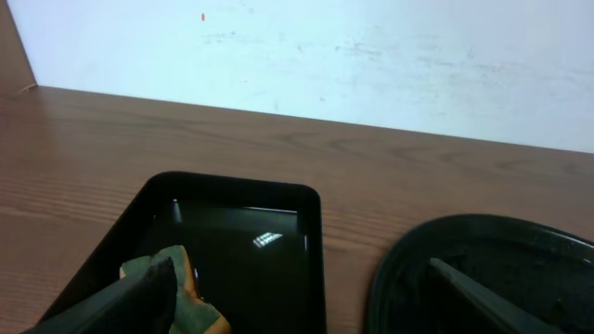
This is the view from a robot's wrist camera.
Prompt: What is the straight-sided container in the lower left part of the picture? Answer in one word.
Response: Tray

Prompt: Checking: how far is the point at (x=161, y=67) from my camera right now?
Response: 0.562 m

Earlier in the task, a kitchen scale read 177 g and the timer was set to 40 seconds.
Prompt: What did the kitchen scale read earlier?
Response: The kitchen scale read 177 g.

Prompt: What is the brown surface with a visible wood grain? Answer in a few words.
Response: A wooden tabletop

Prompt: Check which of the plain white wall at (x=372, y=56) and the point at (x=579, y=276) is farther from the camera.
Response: the plain white wall at (x=372, y=56)

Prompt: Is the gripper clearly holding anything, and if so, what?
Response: No, the gripper isn't clearly holding anything.

